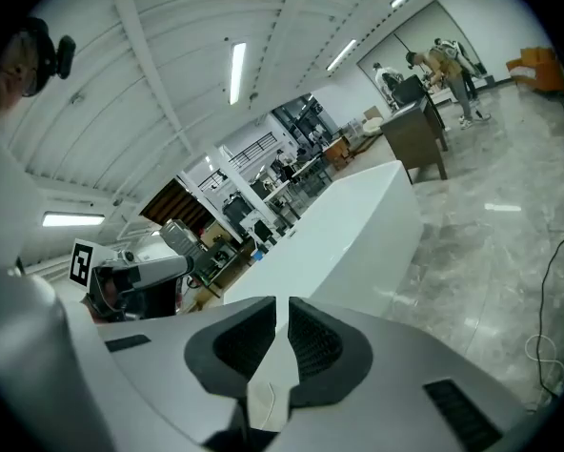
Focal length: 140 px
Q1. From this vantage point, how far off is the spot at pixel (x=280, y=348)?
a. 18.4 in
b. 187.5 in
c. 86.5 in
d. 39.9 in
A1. a. 18.4 in

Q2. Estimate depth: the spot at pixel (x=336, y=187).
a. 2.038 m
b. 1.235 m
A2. b. 1.235 m

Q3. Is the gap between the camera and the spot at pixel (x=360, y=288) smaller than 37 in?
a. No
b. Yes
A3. b. Yes

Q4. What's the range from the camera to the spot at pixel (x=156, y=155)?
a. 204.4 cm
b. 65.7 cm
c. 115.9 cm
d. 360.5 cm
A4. a. 204.4 cm

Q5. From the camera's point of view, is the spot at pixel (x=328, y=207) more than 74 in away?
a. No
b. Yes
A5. a. No

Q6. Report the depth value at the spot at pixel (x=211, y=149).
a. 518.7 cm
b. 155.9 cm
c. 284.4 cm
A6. c. 284.4 cm

